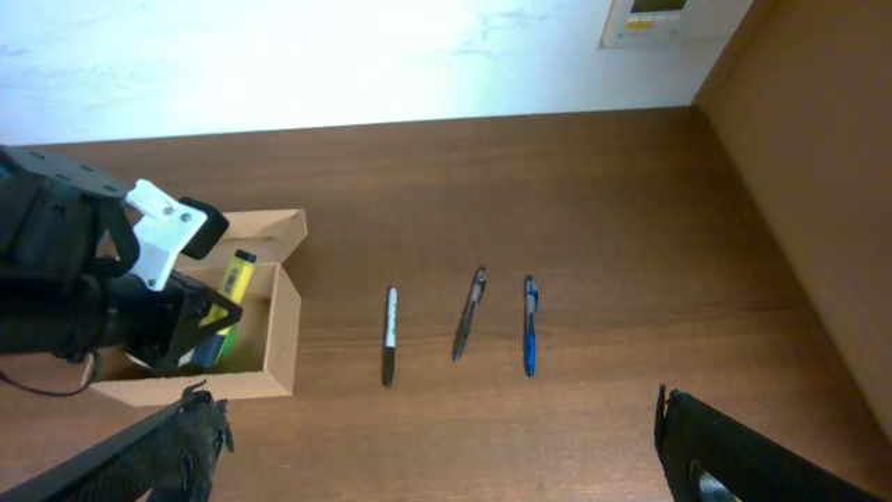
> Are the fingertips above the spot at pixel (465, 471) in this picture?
Yes
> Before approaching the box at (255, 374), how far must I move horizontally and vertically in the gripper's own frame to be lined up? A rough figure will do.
Left 20 centimeters and down 24 centimeters
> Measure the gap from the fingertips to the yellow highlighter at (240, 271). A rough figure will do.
42 centimeters
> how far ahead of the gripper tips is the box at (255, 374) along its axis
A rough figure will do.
30 centimeters
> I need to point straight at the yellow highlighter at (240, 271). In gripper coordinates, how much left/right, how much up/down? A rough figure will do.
Left 21 centimeters and down 14 centimeters
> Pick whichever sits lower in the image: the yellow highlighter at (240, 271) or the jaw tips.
The jaw tips
